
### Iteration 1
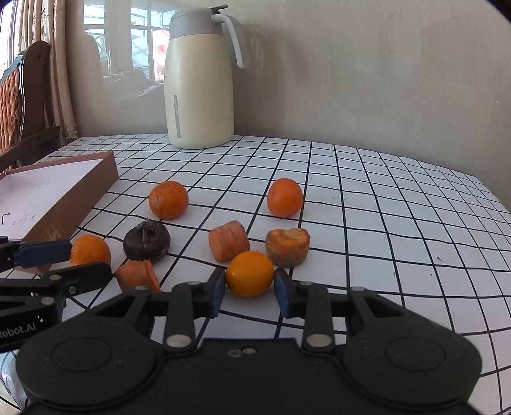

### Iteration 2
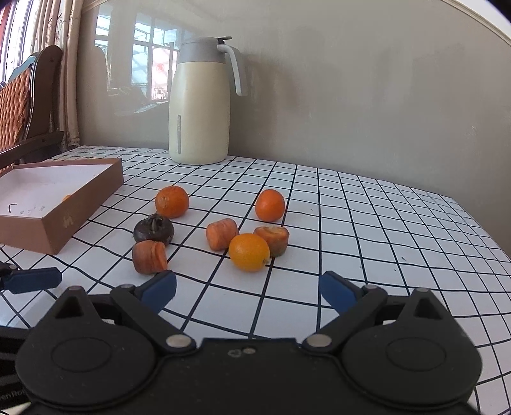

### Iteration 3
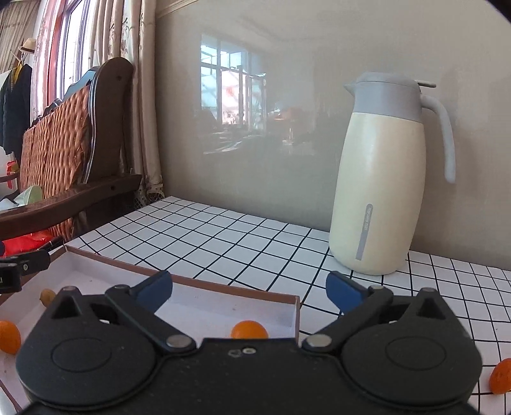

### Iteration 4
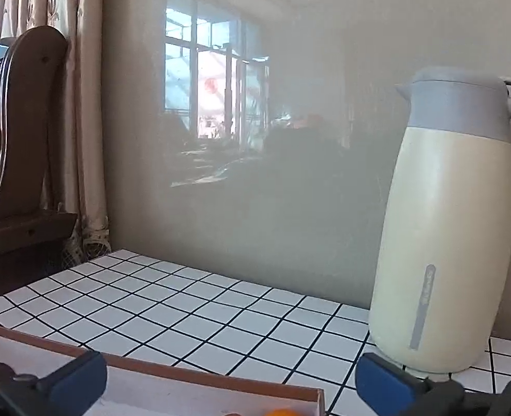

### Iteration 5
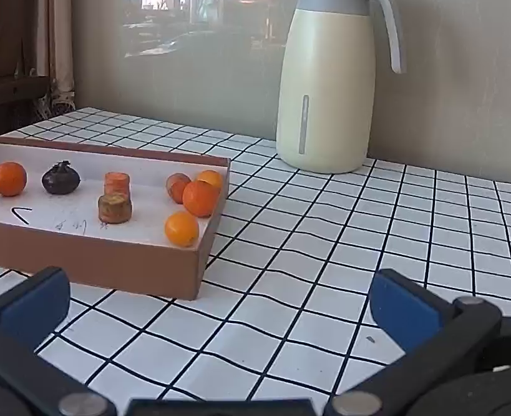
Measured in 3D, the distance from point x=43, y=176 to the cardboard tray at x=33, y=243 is 17.8 centimetres.
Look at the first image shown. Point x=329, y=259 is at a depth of 19.5 centimetres.
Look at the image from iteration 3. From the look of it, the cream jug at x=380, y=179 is 25.8 centimetres from the camera.
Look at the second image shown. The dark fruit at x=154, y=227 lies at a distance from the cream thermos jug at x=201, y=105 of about 30.4 centimetres.
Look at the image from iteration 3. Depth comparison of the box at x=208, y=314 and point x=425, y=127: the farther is point x=425, y=127.
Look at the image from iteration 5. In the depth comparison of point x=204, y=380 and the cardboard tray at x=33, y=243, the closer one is point x=204, y=380.
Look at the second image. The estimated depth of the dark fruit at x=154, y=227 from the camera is 22.1 centimetres.
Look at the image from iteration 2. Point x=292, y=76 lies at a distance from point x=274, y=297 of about 48.6 centimetres.
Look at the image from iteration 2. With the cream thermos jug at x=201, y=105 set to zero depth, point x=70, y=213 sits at -19.8 centimetres.
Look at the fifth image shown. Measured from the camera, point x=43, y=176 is 50.3 centimetres away.
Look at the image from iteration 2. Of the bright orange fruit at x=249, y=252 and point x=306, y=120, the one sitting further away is point x=306, y=120.
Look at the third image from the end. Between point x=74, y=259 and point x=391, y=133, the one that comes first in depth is point x=391, y=133.
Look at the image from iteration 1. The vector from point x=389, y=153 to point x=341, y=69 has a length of 20.9 centimetres.
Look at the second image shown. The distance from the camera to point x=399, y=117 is 44.1 centimetres.
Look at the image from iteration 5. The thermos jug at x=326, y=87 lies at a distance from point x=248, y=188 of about 16.6 centimetres.
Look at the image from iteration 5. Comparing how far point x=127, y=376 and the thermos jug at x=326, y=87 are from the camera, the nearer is point x=127, y=376.
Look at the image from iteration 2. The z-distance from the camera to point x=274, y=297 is 18.7 centimetres.
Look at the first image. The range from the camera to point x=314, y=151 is 40.9 centimetres.
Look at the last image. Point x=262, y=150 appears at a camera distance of 71.1 centimetres.
